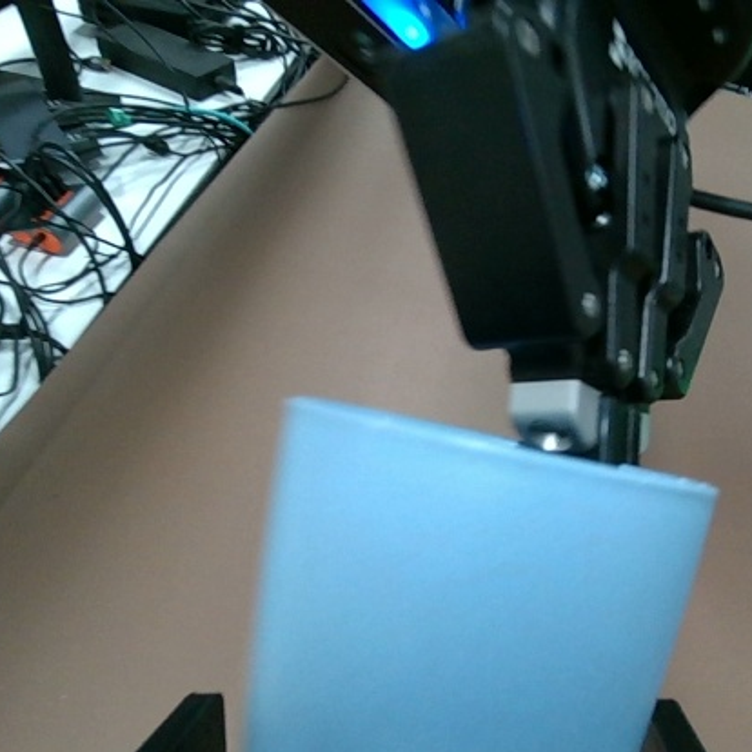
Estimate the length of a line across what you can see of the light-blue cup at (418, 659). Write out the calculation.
Real size ≈ 7.7 cm
Edge pixels: (256, 631), (654, 700)
Apparent size = sqrt((654 - 256)^2 + (700 - 631)^2) = 404 px
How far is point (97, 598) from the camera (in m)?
0.489
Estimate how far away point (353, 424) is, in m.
0.115
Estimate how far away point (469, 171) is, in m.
0.145
